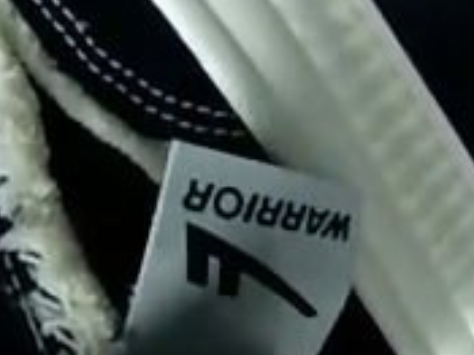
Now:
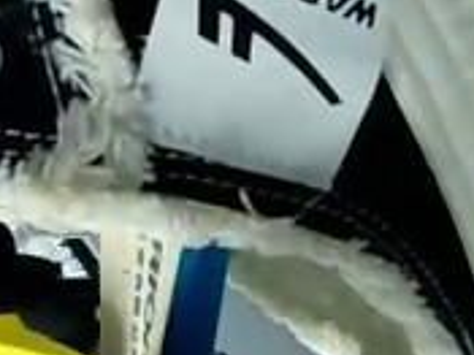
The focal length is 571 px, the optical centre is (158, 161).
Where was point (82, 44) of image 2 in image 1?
[59, 297]
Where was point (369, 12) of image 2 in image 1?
[344, 224]
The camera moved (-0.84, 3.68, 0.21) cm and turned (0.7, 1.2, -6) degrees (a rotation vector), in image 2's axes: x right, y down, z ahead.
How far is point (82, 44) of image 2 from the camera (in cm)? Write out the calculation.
Match in image 1: (59, 297)
Lens distortion: small
With the camera's turn undone = (59, 297) rotated by (-0.7, -1.2, 6) degrees = (32, 293)
Parallax in y = 293 - 44 = 249 px
Pixels from centre = 293 - 161 = 132 px
Depth = (focal length · move down - pixels from centre · move ahead) / parallax = (571 · 3.68 - 132 · 0.21) / 249 = (2101.28 - 27.72) / 249 = 2073.56 / 249 = 8.3 cm
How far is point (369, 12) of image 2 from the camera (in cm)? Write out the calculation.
Match in image 1: (344, 224)
Lens distortion: too large to triangulate
Estimated depth ≈ 8.5 cm
